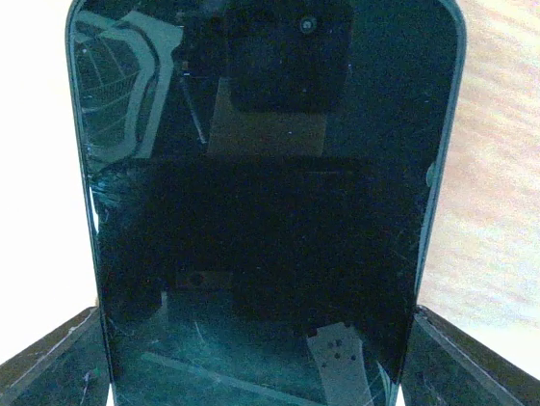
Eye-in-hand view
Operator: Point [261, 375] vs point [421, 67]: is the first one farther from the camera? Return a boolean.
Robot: True
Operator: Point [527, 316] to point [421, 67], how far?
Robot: Around 7.3 cm
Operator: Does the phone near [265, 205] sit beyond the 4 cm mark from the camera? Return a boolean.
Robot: True
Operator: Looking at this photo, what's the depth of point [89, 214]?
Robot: Around 7.5 cm
